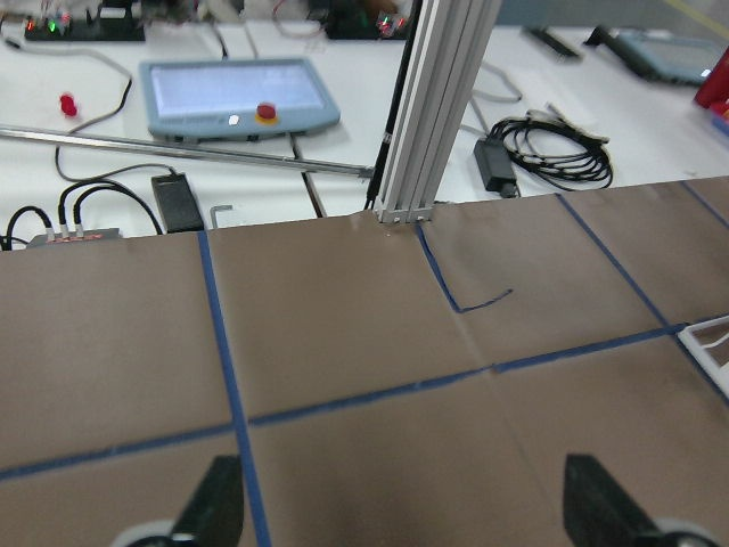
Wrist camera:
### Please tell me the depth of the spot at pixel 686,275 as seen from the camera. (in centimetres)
67.5 cm.

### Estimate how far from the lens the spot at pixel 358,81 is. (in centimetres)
101.0 cm.

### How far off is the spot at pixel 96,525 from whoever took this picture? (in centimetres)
38.1 cm.

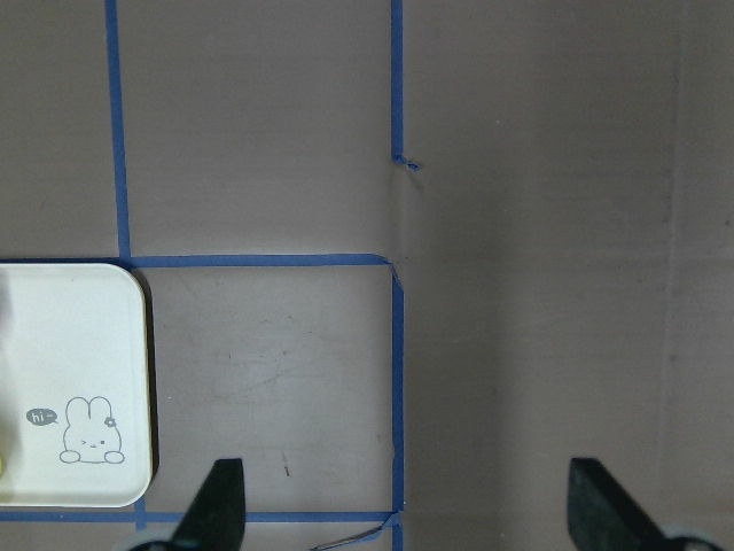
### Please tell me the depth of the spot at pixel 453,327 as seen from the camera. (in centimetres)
47.6 cm.

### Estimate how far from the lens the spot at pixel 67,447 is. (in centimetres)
49.2 cm.

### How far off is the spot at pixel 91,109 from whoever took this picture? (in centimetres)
45.8 cm.

